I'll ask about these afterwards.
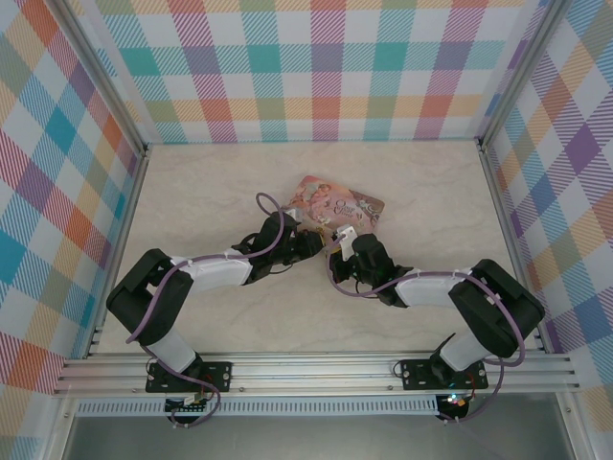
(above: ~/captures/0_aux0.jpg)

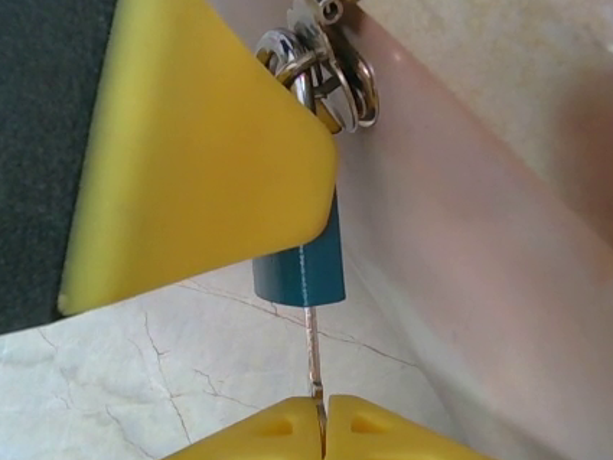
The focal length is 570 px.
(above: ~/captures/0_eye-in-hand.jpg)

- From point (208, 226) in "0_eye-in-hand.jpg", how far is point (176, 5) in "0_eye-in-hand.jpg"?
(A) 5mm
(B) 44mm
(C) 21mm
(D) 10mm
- C
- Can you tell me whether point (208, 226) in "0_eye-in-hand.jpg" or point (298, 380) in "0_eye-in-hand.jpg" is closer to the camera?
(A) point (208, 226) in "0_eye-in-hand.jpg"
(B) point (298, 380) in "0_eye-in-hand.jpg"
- A
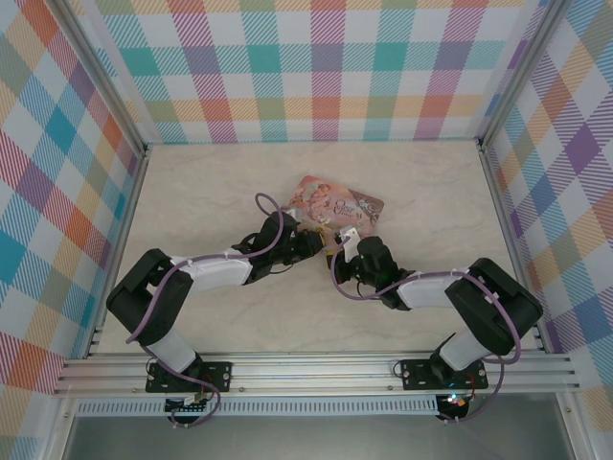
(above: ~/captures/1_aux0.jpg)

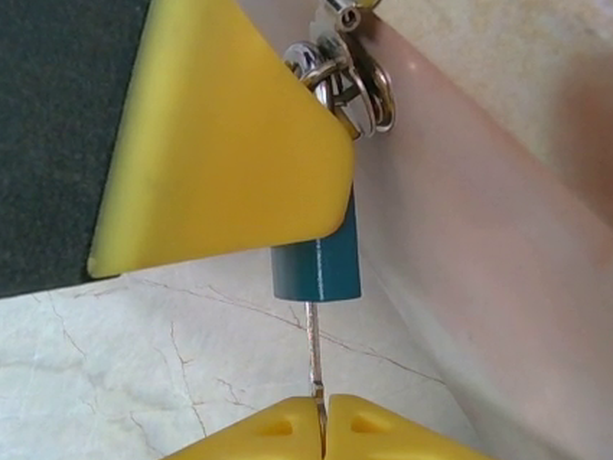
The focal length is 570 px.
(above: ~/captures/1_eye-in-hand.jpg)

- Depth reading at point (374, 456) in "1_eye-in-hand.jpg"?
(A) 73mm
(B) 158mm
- A
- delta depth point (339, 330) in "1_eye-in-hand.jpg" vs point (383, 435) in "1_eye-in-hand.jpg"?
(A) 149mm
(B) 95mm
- B
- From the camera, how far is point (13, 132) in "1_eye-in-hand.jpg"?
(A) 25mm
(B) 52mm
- B
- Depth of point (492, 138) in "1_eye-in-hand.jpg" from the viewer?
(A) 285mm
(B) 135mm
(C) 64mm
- C
